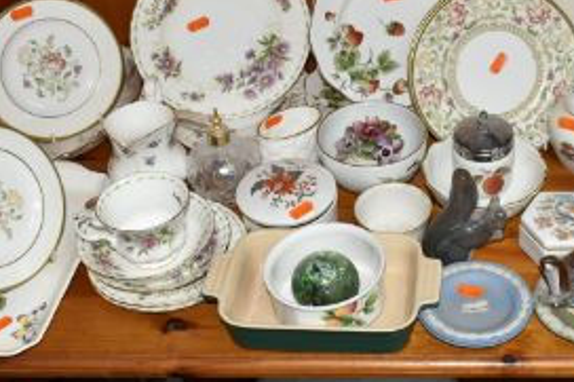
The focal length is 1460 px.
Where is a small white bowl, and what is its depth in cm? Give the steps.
Location: (317, 243)
Opposite edges: (262, 279), (385, 269)
Span in the image = √((385 - 262)² + (279 - 269)²) = 123 px
Physical span ≈ 11.8 cm
Depth = focal length · physical span / span in the image = 1460 · 11.8 / 123 = 140.1 cm
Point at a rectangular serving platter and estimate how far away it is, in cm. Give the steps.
Location: (277, 336)
Opposite edges: (205, 294), (439, 296)
Span in the image = √((439 - 205)² + (296 - 294)²) = 234 px
Physical span ≈ 22.3 cm
Depth = focal length · physical span / span in the image = 1460 · 22.3 / 234 = 139.1 cm
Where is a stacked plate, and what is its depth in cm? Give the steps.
Location: (169, 269)
Opposite edges: (98, 292), (243, 228)
Span in the image = √((243 - 98)² + (292 - 228)²) = 158 px
Physical span ≈ 15.2 cm
Depth = focal length · physical span / span in the image = 1460 · 15.2 / 158 = 140.5 cm
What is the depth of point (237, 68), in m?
1.611
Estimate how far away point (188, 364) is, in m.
1.364
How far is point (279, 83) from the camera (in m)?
1.613
